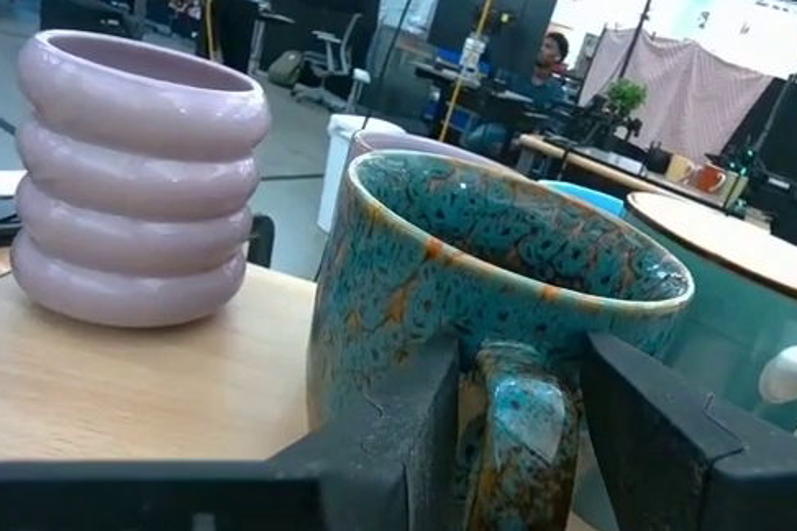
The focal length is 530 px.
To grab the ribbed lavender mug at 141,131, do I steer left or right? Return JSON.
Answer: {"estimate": "left"}
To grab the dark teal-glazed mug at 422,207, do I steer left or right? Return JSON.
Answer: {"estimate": "left"}
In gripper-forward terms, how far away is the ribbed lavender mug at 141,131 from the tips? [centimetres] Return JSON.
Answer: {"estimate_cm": 10.0}
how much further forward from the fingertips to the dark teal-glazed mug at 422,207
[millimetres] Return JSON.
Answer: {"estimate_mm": 71}
